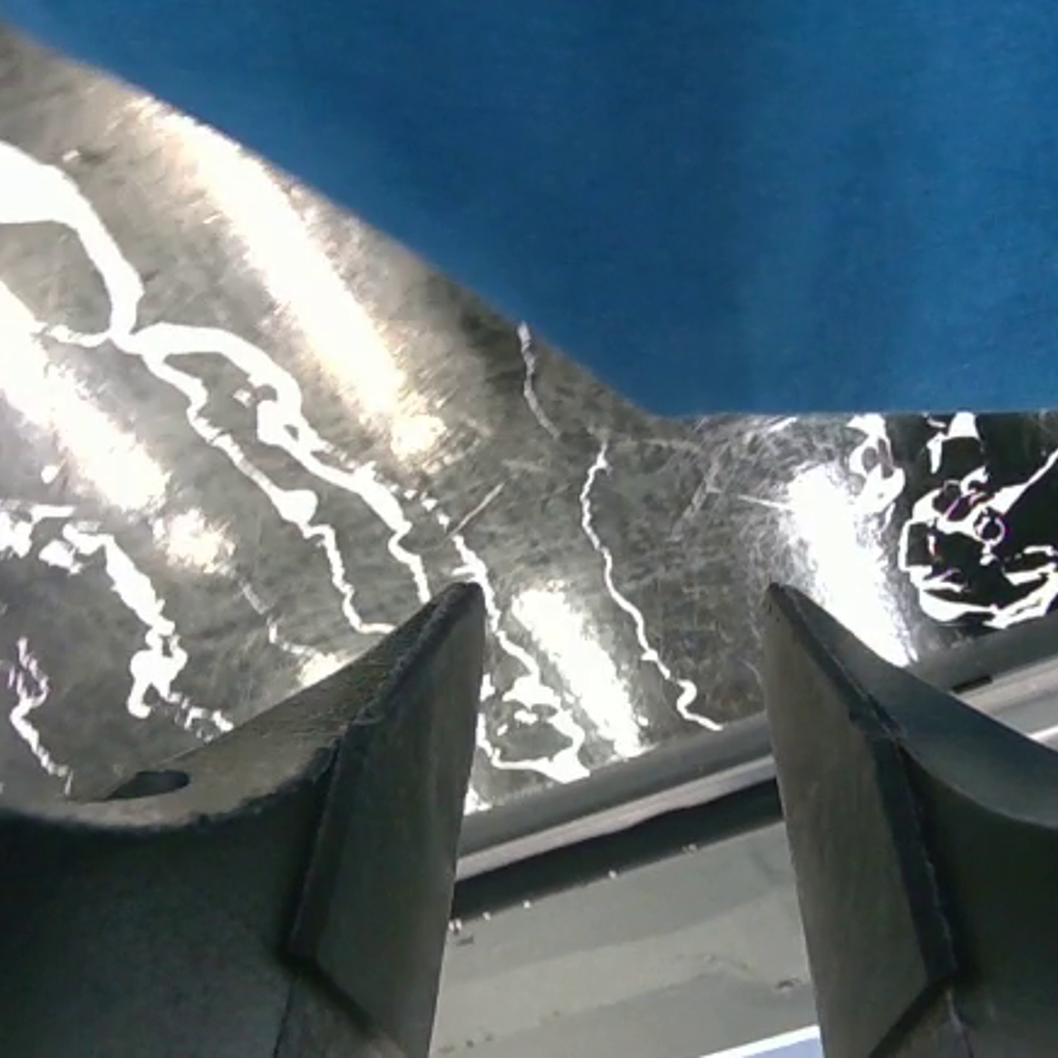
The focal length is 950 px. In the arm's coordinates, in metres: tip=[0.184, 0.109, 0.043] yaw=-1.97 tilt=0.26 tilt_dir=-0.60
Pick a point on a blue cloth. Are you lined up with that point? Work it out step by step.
Blue cloth: at (775, 149)
Spot straight below the gripper: (609, 470)
Gap right in the picture ≈ 0.020 m
Gap up in the picture ≈ 0.069 m
Picture right, in the arm's axes = (cos(yaw), sin(yaw)) = (cos(-1.97), sin(-1.97)) = (-0.389, -0.921)
Picture up, in the arm's axes = (-sin(yaw), cos(yaw)) = (0.921, -0.389)
Move = gap right × picture right + gap up × picture up = 0.020 × (-0.389, -0.921) + 0.069 × (0.921, -0.389) = (0.056, -0.045) m
New position = tip + move = (0.184, 0.109) + (0.056, -0.045) = (0.240, 0.064) m
Distance to move = √(0.056² + (-0.045)²) = 0.072 m
Lined up (within 0.02 m)? 0.072 ≥ 0.02, so no
